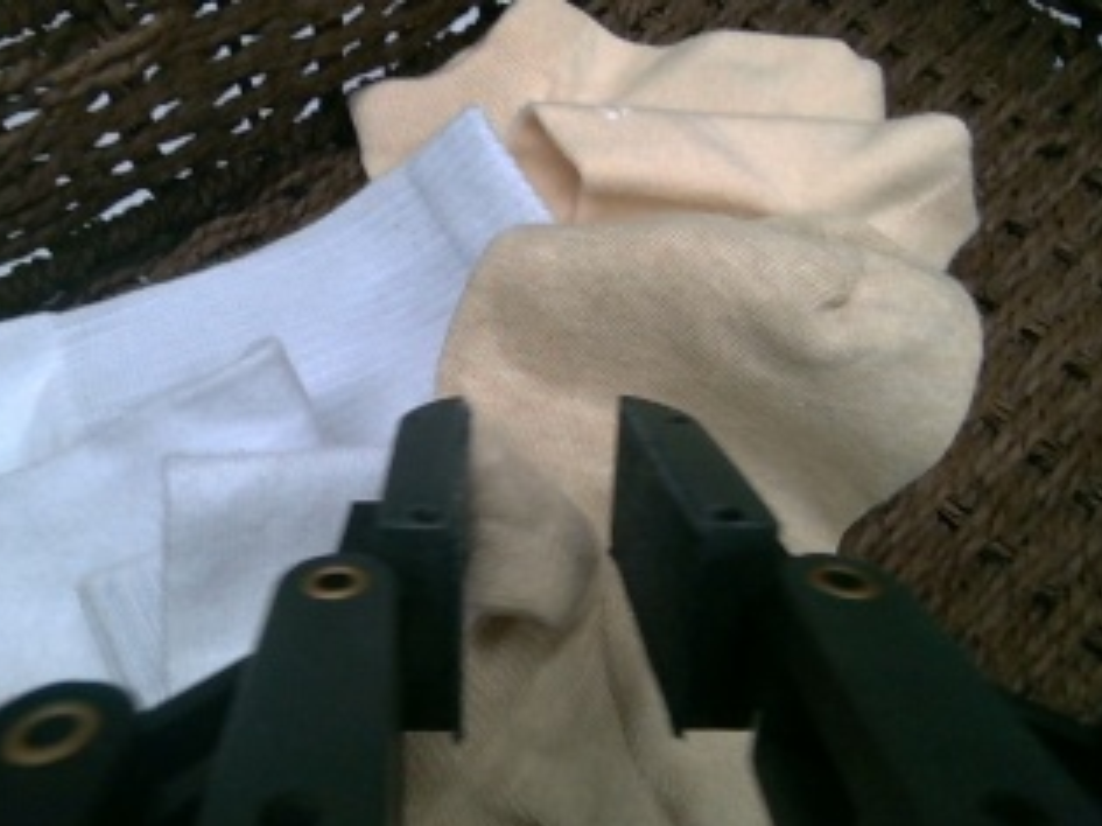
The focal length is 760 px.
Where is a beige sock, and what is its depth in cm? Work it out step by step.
Position in the image: (547, 57)
Opposite edges: (350, 100), (840, 45)
Apparent size = √((840 - 350)² + (100 - 45)²) = 493 px
Physical size ≈ 11.3 cm
Distance from the camera = focal length × physical size / apparent size = 760 × 11.3 / 493 = 17.4 cm
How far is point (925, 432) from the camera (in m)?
0.108
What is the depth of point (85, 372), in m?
0.144
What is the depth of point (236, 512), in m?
0.096
